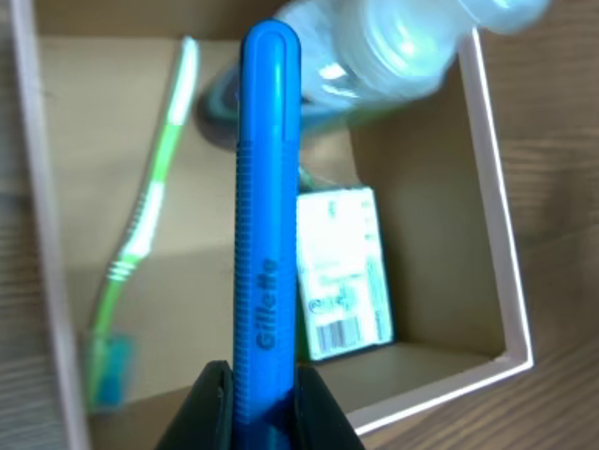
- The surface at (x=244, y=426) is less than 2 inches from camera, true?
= No.
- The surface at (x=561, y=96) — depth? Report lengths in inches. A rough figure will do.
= 16
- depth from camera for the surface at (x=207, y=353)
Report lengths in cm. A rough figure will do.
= 26
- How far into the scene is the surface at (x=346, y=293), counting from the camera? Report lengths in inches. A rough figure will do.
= 11
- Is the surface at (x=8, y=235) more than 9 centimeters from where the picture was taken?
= Yes.
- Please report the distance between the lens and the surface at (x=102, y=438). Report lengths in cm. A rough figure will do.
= 20
